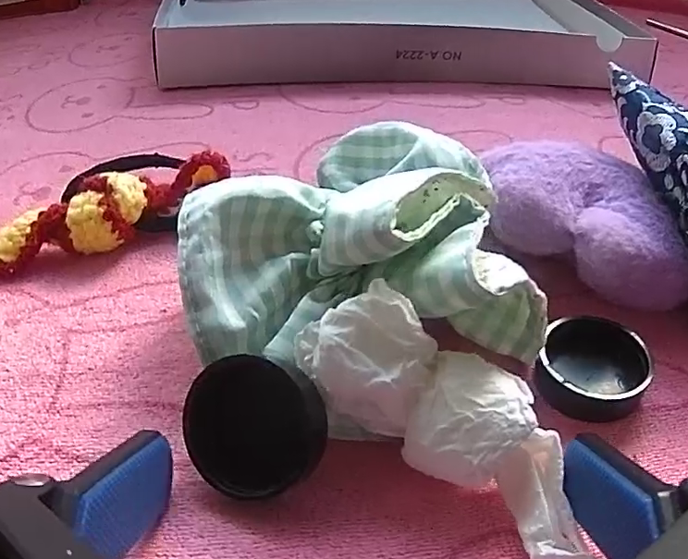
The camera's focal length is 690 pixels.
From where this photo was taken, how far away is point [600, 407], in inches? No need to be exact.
7 in, roughly.
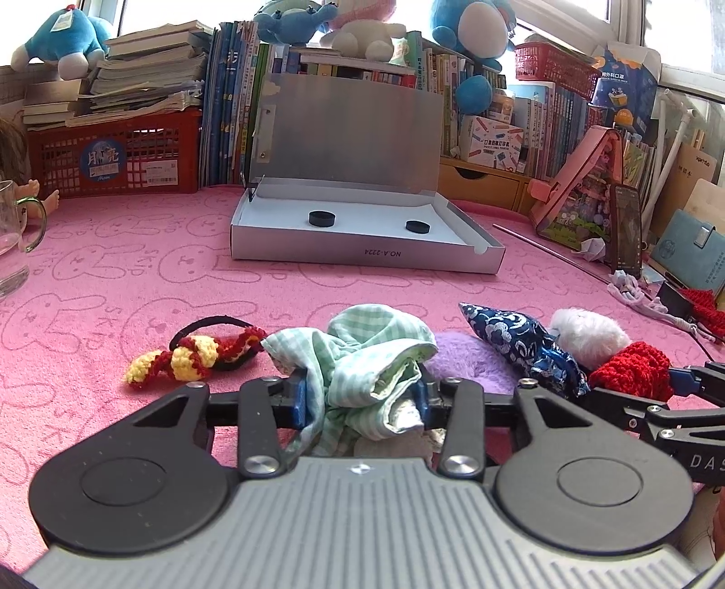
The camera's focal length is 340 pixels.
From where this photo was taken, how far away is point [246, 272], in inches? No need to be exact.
12 in, roughly.
